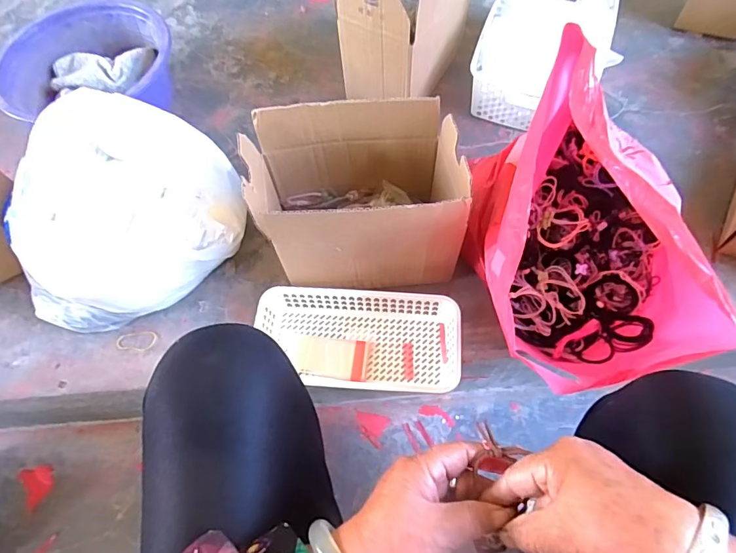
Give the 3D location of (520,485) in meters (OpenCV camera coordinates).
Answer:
(0.097, 0.132, 0.297)

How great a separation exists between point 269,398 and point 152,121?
50.8 cm

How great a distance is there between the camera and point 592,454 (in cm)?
27.1

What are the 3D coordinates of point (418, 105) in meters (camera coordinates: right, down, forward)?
(0.060, -0.202, 0.553)

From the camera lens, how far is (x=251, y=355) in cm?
38.0

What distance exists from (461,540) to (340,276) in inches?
15.53

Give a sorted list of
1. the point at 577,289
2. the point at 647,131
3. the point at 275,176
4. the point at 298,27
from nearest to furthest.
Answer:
the point at 577,289 → the point at 275,176 → the point at 647,131 → the point at 298,27

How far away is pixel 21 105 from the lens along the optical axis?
30.31 inches

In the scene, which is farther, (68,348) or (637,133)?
(637,133)

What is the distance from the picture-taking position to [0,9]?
102.7 cm

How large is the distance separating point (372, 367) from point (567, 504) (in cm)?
38.2

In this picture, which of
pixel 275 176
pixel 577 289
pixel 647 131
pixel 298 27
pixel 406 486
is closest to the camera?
pixel 406 486

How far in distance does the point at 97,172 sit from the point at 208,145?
6.23 inches

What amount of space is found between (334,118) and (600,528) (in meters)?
0.481

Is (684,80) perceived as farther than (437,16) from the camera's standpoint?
Yes

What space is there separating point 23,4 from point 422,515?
131.2 cm

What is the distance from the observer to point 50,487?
2.535 feet

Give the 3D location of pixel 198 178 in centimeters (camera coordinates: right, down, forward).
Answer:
(-24.9, -14.4, 69.0)

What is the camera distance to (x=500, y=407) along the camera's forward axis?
2.567ft

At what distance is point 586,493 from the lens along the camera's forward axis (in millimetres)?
255

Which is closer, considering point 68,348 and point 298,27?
point 68,348

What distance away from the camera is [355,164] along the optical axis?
2.083 feet

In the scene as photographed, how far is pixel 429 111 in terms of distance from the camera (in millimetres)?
558
